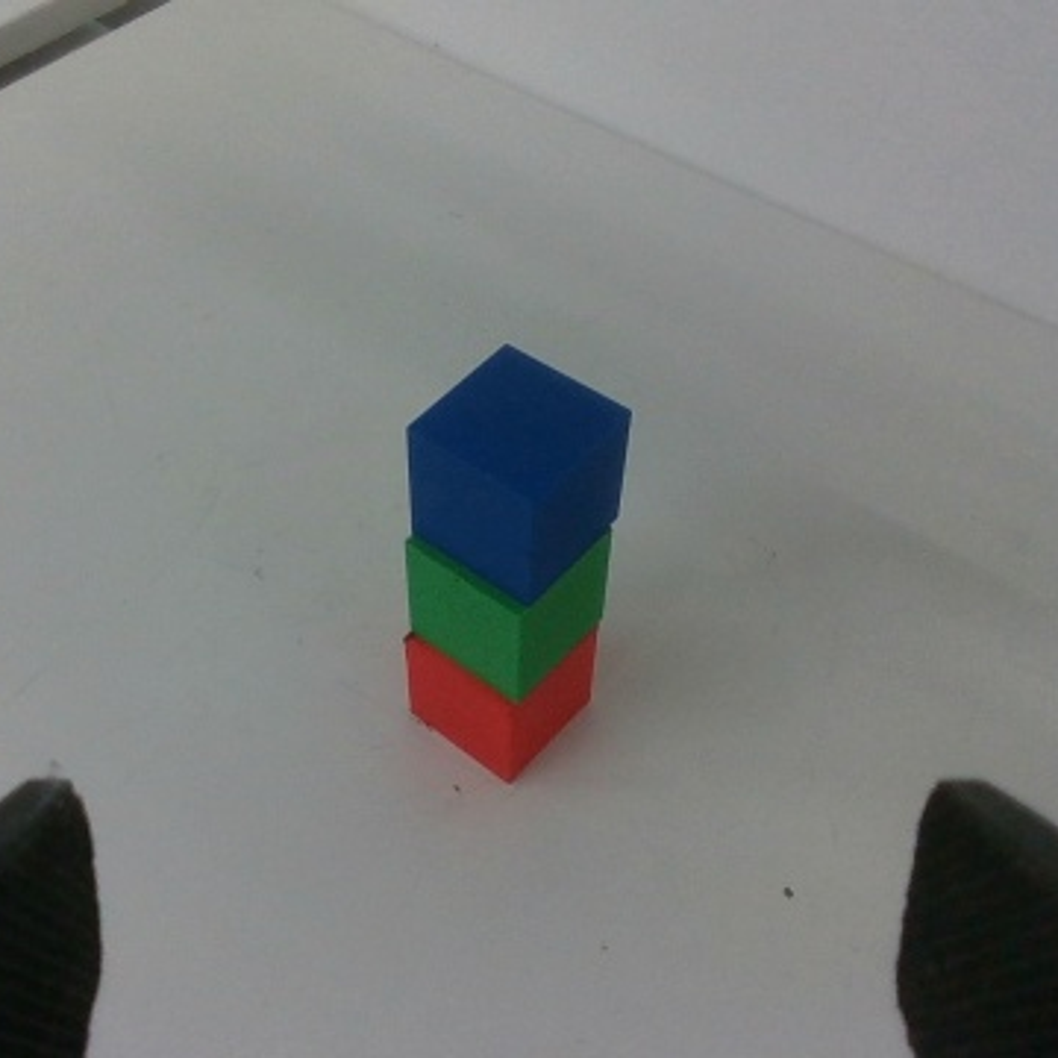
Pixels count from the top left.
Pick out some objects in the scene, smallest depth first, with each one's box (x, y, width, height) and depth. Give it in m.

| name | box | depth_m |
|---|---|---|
| blue cube | [406, 347, 226, 258] | 0.380 |
| green cube | [406, 532, 205, 170] | 0.432 |
| red cube | [406, 629, 191, 153] | 0.470 |

